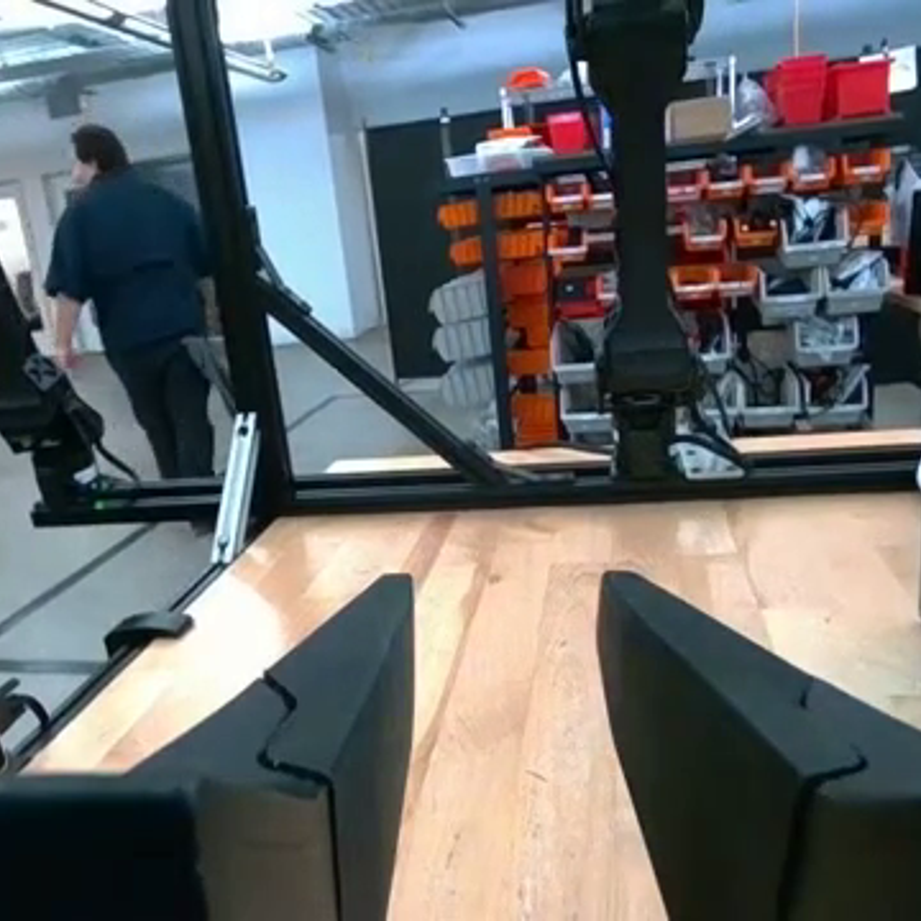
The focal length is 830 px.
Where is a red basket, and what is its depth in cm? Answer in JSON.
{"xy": [796, 80], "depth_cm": 204.3}
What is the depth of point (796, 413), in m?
2.27
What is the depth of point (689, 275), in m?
2.21
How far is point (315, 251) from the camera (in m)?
4.80
